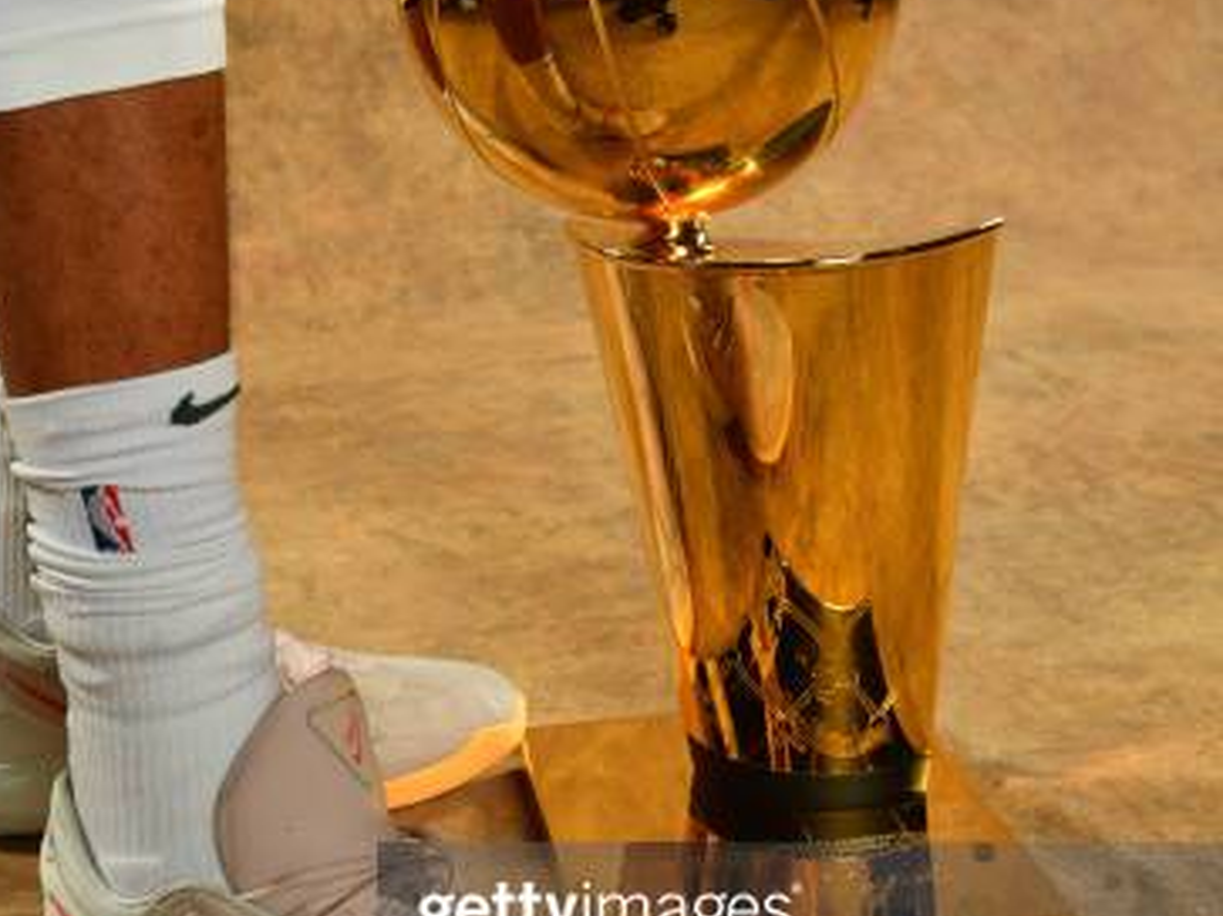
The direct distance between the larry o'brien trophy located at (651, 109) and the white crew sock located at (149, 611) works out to 0.34m.
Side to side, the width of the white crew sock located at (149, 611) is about 0.09m.
